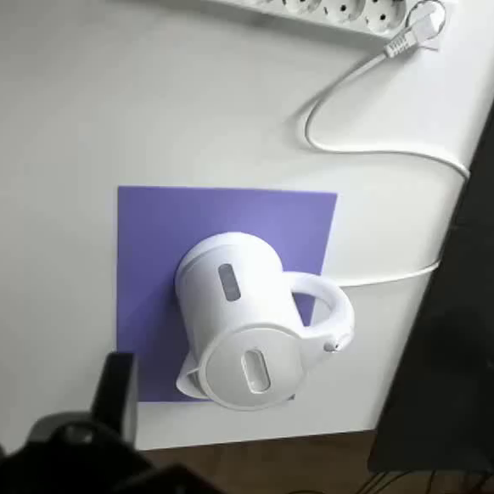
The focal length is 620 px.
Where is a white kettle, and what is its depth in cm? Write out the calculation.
Pixel: (256, 350)
Edges: (184, 321), (353, 321)
Apparent span = 353 − 184 = 169 px
Physical span ≈ 19.3 cm
Distance = focal length × physical span / apparent span = 620 × 19.3 / 169 = 70.8 cm
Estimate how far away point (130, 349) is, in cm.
83.7
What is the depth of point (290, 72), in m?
0.65
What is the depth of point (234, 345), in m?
0.64
